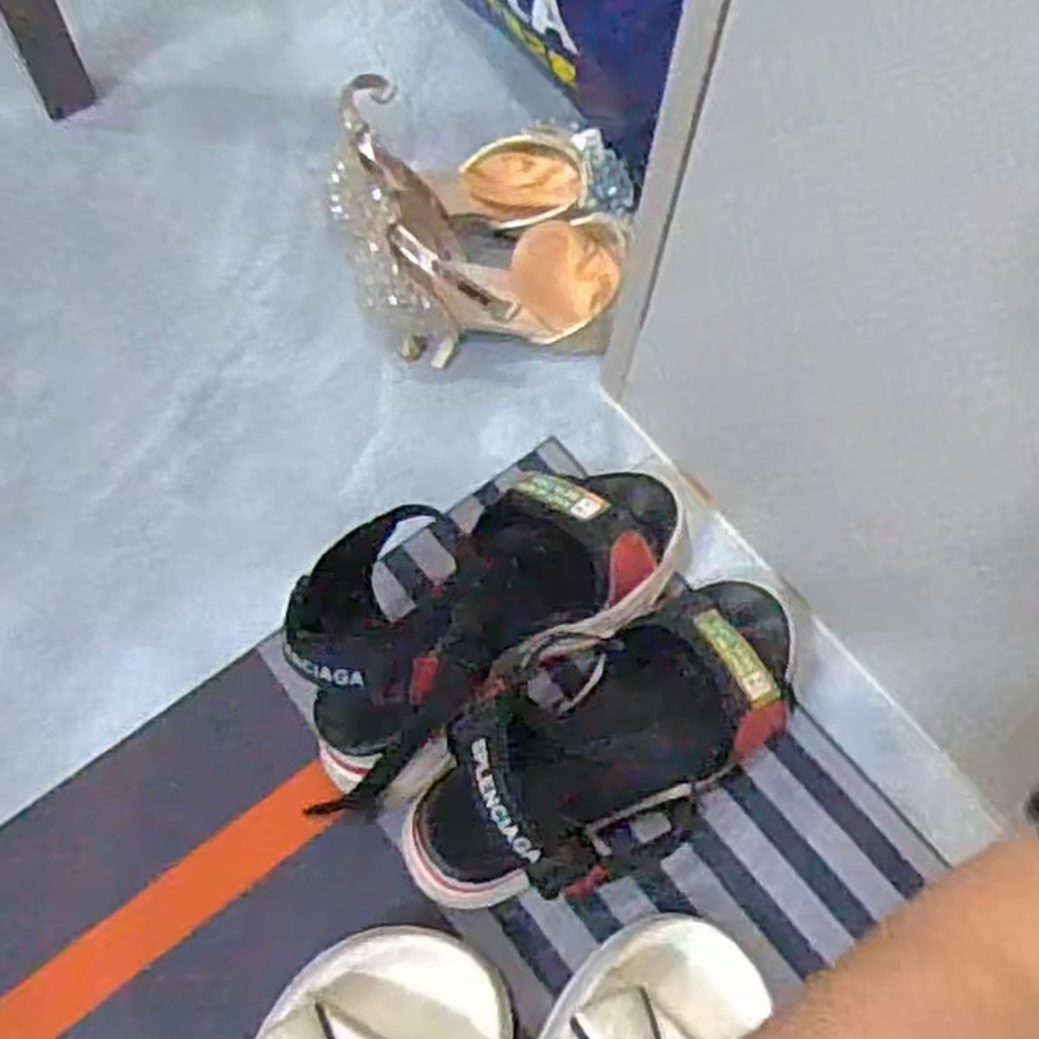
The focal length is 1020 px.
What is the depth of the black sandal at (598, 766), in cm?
50.9
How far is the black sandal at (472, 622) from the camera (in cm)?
52.5
